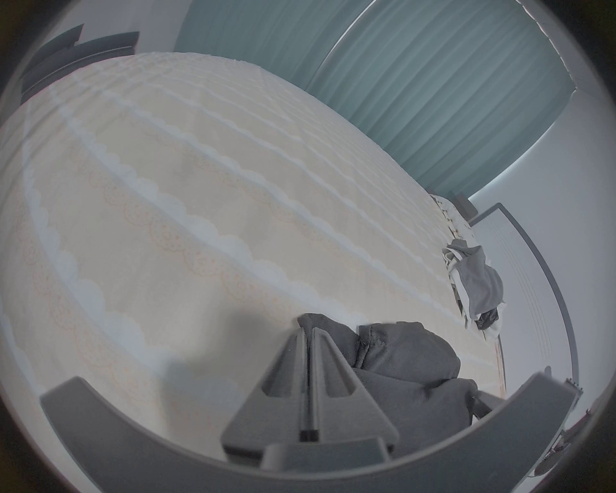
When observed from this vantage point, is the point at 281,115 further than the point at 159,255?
Yes

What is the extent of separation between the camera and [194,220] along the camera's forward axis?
10.1 centimetres

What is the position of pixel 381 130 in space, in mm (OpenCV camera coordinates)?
(592, -918, 1088)

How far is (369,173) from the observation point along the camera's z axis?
36.9 cm

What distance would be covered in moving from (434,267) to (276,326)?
36.0 centimetres

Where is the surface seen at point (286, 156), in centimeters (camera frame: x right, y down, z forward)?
(-2.8, -12.1, 20.5)

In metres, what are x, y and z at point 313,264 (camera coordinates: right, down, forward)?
(0.006, 0.015, 0.137)

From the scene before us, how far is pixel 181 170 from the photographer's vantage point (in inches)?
4.41

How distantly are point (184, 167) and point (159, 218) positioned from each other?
0.057 m

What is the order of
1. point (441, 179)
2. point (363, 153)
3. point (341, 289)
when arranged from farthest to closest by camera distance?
point (441, 179)
point (363, 153)
point (341, 289)

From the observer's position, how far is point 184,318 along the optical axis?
72mm

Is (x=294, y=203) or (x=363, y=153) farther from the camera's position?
(x=363, y=153)

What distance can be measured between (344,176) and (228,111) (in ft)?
0.708

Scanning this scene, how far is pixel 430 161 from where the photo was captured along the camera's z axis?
111.7cm

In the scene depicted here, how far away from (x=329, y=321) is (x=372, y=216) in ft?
0.616

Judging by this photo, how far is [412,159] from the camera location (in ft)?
3.819

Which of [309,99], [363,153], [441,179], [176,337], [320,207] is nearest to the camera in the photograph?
[176,337]

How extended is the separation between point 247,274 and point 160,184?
0.098 m

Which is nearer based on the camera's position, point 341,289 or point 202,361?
point 202,361

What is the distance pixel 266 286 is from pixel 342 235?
0.342ft

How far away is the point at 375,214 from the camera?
25.6cm

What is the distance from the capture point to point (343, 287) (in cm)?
14.2

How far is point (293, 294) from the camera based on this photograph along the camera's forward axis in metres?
0.114
